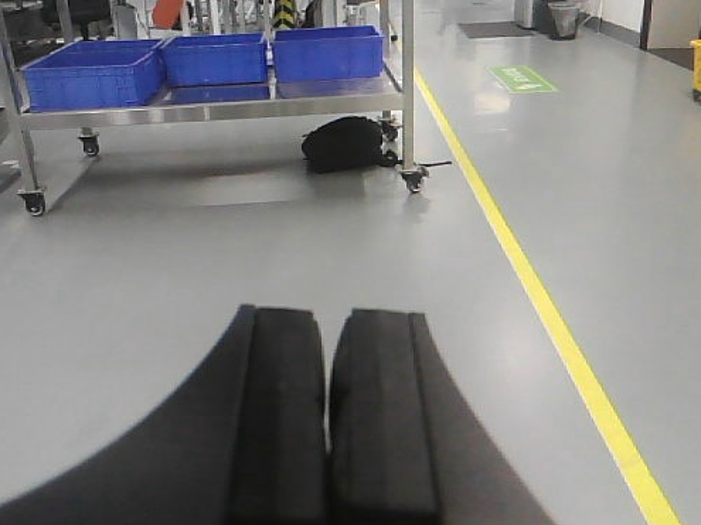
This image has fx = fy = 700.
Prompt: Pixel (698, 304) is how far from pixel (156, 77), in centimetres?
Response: 200.5 cm.

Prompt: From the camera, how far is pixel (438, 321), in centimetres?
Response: 186.1 cm.

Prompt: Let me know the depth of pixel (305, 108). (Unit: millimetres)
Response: 2469 mm.

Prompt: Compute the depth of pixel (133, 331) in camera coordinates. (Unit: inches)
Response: 72.5 in.

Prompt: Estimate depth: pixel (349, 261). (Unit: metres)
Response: 2.158 m.

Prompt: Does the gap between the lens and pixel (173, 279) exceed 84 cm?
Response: Yes.

